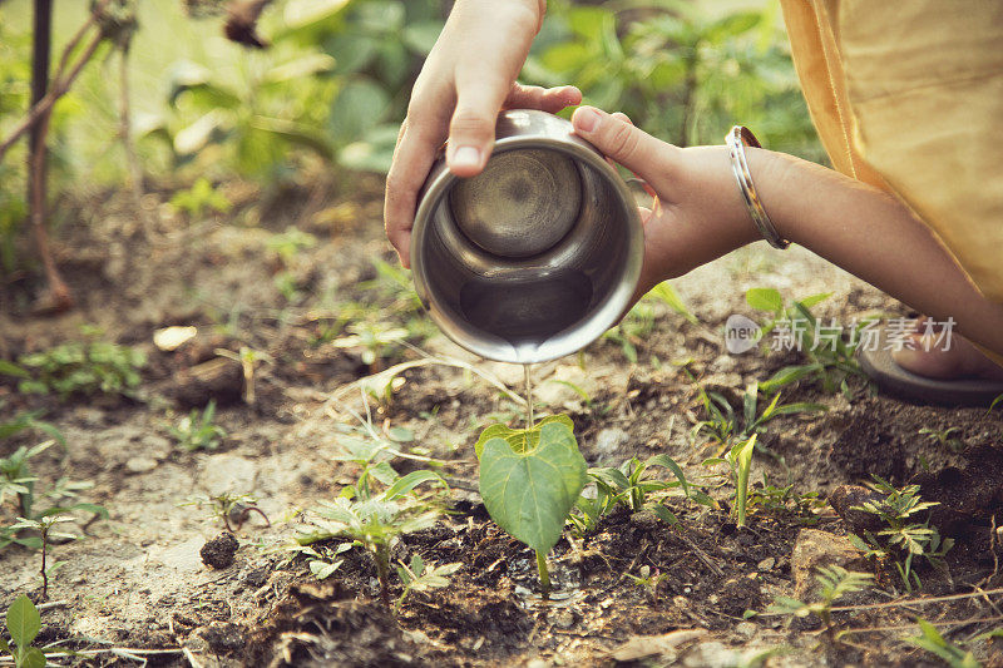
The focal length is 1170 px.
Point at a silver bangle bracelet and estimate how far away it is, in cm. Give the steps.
Position in the image: (747, 186)
Opposite edges: (732, 128), (774, 247)
Size in the image = sqrt((774 - 732)^2 + (247 - 128)^2) = 126 px
Physical size: about 4.6 cm
Distance = focal length * physical size / size in the image = 1170 * 4.6 / 126 = 42.7 cm
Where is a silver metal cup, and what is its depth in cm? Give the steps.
Position in the image: (527, 243)
Opposite edges: (479, 354), (574, 135)
Size in the image = sqrt((574 - 479)^2 + (354 - 135)^2) = 239 px
Physical size: about 8.9 cm
Distance = focal length * physical size / size in the image = 1170 * 8.9 / 239 = 43.6 cm
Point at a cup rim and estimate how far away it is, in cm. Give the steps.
Position in the image: (594, 316)
Opposite edges: (429, 313), (635, 201)
Size in the image = sqrt((635 - 429)^2 + (313 - 201)^2) = 234 px
Physical size: about 8.3 cm
Distance = focal length * physical size / size in the image = 1170 * 8.3 / 234 = 41.5 cm
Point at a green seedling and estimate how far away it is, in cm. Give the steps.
Position in the image: (372, 501)
Opposite edges: (327, 574), (405, 431)
Size in the image = sqrt((405 - 327)^2 + (574 - 431)^2) = 163 px
Physical size: about 5.8 cm
Distance = focal length * physical size / size in the image = 1170 * 5.8 / 163 = 41.6 cm
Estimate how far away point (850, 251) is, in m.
0.419
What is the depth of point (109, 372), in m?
0.578
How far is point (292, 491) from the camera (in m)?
0.482
